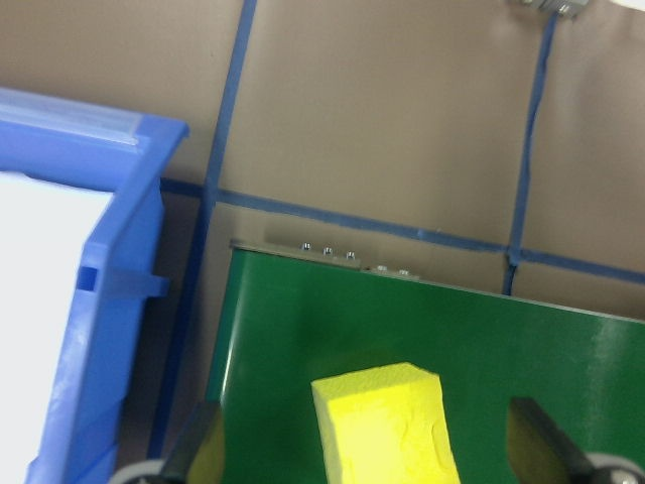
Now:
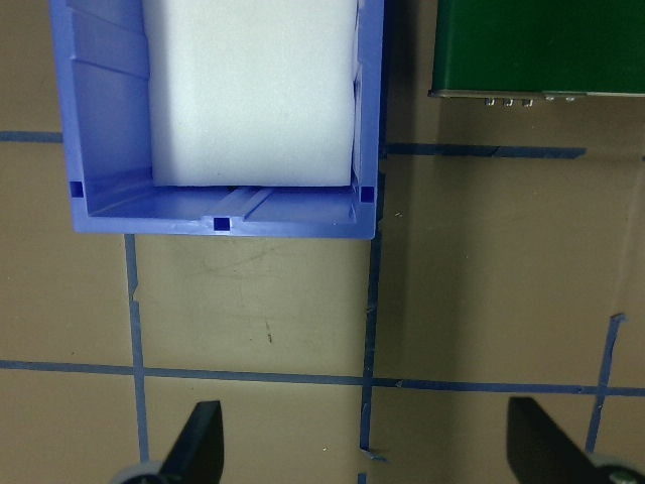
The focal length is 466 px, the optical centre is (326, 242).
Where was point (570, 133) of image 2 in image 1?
out of view
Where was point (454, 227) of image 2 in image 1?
out of view
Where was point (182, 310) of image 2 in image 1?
out of view
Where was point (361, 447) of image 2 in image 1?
out of view
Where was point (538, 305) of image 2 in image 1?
out of view
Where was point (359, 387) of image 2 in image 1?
out of view
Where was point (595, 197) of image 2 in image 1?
out of view
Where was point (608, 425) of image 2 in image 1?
out of view
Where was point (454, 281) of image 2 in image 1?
out of view
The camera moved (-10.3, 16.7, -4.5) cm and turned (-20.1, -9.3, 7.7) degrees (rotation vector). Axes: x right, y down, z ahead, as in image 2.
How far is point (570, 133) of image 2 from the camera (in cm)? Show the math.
Match in image 1: out of view, so can't triangulate
Estimated depth ≈ 41.5 cm
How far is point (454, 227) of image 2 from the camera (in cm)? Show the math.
Match in image 1: out of view, so can't triangulate
Estimated depth ≈ 44.2 cm
